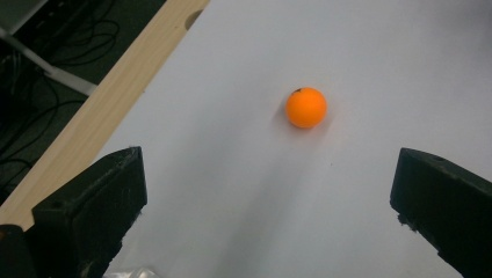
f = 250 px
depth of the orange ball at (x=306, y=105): 237 millimeters
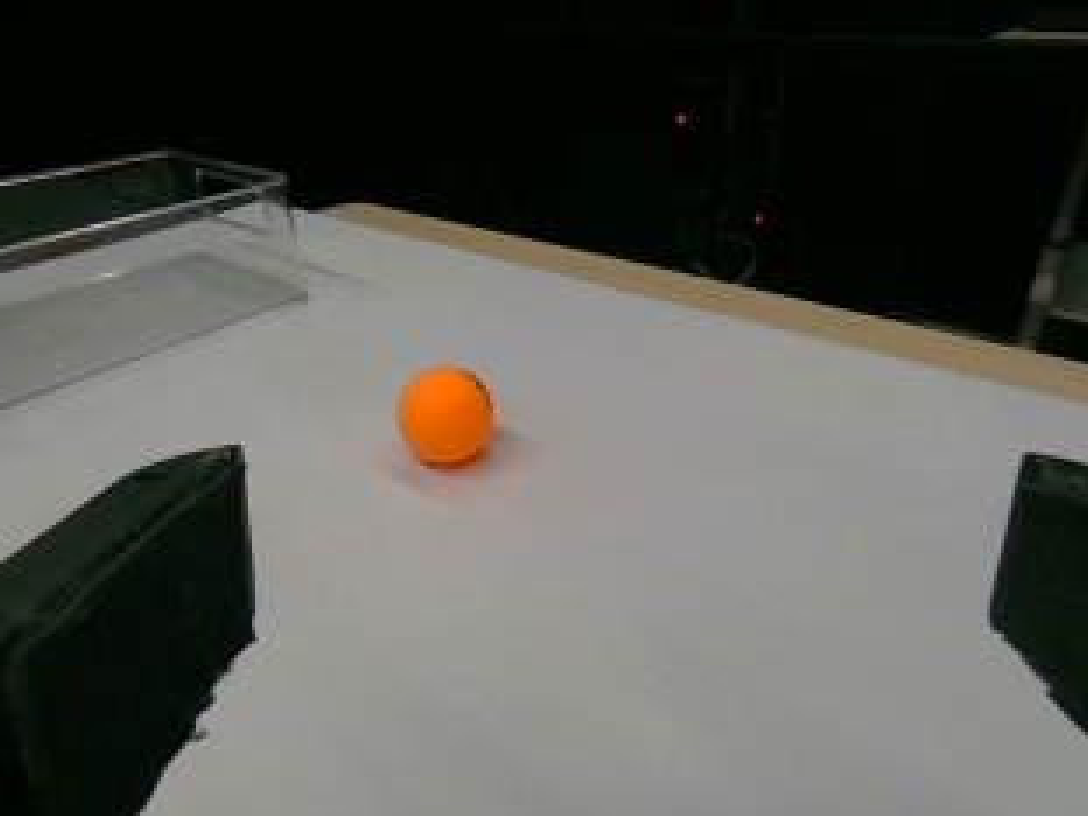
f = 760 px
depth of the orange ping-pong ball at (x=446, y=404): 301 millimeters
